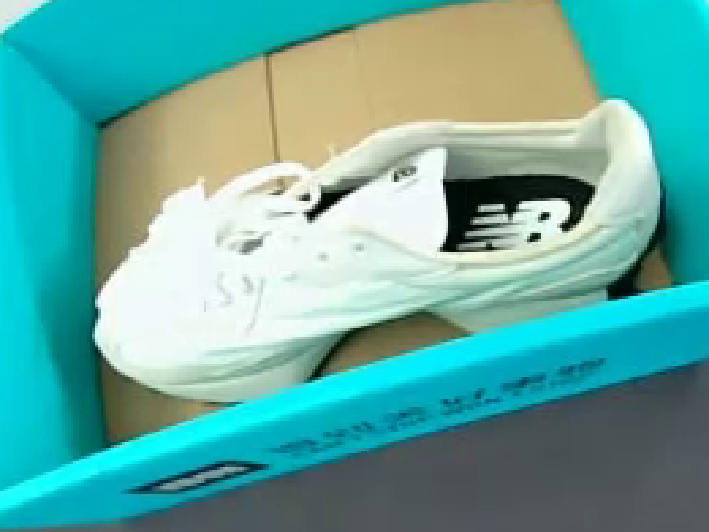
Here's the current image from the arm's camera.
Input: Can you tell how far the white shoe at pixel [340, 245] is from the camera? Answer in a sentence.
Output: The camera sees the white shoe at pixel [340, 245] at a depth of 21.5 cm.
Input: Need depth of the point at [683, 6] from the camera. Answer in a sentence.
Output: Along the camera's viewing axis, the point at [683, 6] is 21.5 cm out.
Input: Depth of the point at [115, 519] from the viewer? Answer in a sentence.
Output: The distance from the camera to the point at [115, 519] is 30.4 cm.
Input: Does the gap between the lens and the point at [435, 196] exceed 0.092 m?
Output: Yes.
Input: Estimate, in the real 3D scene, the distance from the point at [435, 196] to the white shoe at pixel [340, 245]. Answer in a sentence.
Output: The point at [435, 196] and the white shoe at pixel [340, 245] are 4.0 cm apart.
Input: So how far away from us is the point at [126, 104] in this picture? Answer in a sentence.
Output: The point at [126, 104] sits 41.6 cm from the camera.
